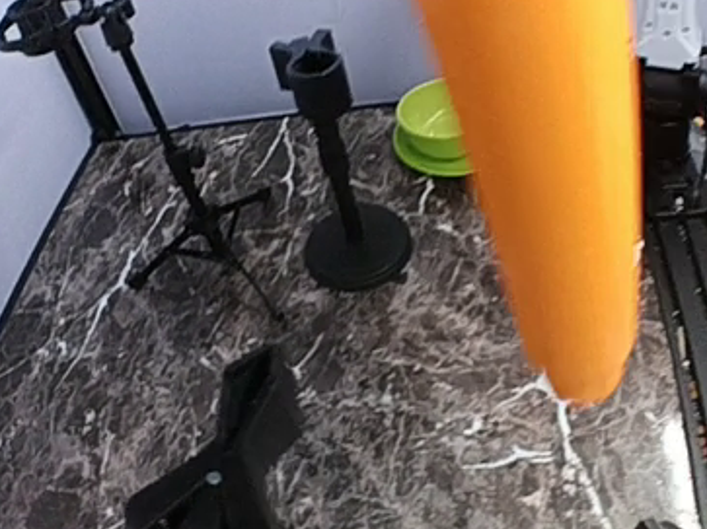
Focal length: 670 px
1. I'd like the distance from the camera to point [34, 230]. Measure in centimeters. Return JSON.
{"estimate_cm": 81.7}
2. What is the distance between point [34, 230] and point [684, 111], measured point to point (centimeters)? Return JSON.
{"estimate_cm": 78.4}
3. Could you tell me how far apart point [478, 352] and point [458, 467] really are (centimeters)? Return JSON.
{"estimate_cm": 11.0}
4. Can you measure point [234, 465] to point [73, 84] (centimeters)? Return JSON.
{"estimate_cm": 88.2}
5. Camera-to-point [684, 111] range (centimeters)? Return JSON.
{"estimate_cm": 56.9}
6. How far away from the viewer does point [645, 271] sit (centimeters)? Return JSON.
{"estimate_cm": 58.5}
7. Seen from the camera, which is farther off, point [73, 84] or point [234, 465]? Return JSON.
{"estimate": "point [73, 84]"}
